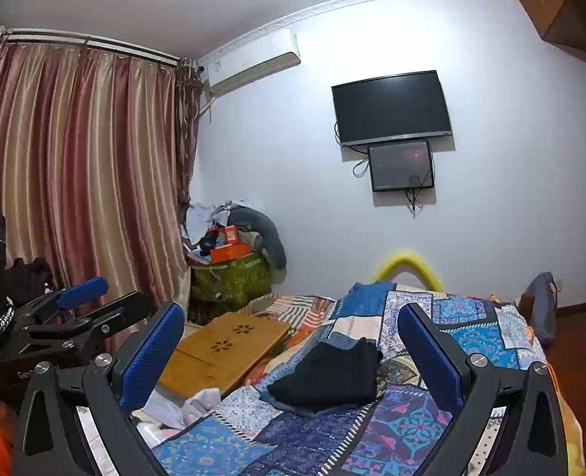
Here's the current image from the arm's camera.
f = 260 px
**Question:** From this vantage point, how far off is the wooden lap desk located at (227,348), in centimeters? No need to be exact.
**Answer:** 84 cm.

**Question:** Tell me how far into the scene the surface at (101,101) sits, measured from the camera. Answer in centimeters. No need to be exact.
**Answer:** 125 cm.

**Question:** From where this photo was taken, how far away is the surface at (317,78), in centimeters? No need to be exact.
**Answer:** 159 cm.

**Question:** Determine the distance from the surface at (285,91) to the wooden lap desk located at (227,348). Answer in centimeters. No need to be exact.
**Answer:** 176 cm.

**Question:** distance camera the surface at (290,147)
Answer in centimeters. No need to be exact.
**Answer:** 180 cm.

